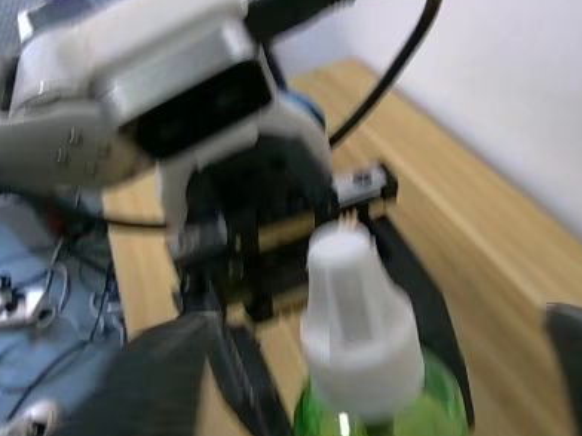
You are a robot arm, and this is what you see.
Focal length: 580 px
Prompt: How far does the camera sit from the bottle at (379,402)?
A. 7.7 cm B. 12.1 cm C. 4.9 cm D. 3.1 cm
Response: B. 12.1 cm

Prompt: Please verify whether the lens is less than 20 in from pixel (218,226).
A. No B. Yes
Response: B. Yes

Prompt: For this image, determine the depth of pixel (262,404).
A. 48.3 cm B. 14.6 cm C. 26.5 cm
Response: B. 14.6 cm

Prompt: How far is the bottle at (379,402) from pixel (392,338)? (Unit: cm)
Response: 1.5 cm

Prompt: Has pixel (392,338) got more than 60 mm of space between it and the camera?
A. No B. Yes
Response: B. Yes

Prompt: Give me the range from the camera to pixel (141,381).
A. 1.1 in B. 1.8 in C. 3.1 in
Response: C. 3.1 in

